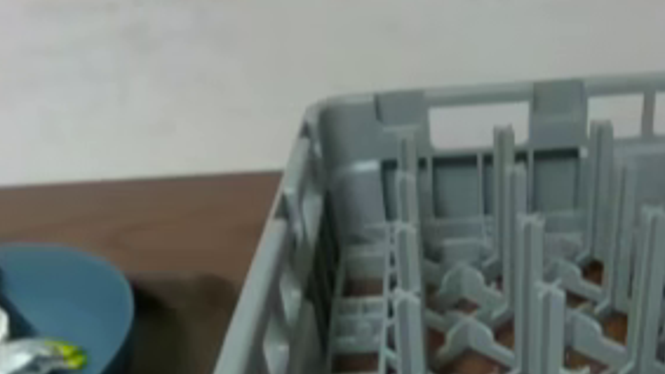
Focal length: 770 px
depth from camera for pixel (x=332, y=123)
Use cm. I'd say 45.5 centimetres.
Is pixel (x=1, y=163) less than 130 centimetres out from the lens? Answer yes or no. Yes.
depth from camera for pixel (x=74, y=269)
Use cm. Around 42.3 centimetres.
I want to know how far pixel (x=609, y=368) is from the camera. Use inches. About 14.0 inches.
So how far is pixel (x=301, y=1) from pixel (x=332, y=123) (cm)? I'd say 15.6 centimetres.
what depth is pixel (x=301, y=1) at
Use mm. Depth: 575 millimetres.
